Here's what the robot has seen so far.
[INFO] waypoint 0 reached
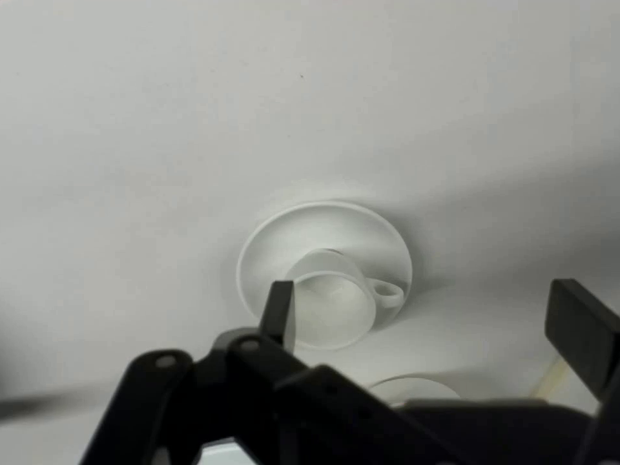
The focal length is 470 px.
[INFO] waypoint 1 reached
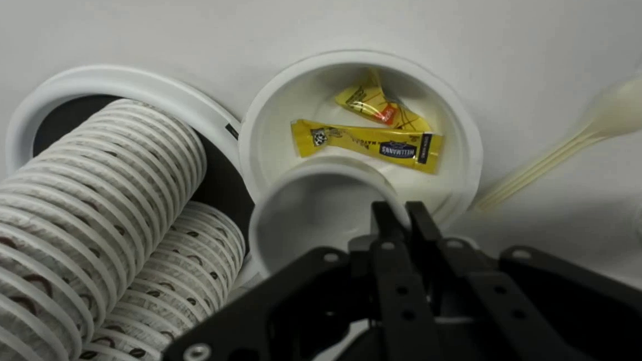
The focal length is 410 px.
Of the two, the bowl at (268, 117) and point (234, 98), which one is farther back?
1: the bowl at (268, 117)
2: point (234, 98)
2
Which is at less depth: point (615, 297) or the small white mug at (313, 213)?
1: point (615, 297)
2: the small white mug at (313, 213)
1
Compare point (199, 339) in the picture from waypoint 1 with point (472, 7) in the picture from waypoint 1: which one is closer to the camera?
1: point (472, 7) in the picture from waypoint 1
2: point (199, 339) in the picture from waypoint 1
2
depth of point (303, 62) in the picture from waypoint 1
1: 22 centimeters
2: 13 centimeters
1
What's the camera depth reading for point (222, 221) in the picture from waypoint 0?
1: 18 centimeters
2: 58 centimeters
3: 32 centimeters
3
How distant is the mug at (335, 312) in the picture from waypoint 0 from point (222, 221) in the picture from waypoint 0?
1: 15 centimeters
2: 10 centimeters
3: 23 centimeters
2
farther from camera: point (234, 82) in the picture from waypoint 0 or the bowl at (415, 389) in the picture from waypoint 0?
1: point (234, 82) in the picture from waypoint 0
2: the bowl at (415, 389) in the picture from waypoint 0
2
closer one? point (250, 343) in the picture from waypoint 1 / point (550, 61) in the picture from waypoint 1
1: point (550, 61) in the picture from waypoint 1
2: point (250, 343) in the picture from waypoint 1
2
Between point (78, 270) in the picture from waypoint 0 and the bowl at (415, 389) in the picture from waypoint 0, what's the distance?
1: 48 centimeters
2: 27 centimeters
2
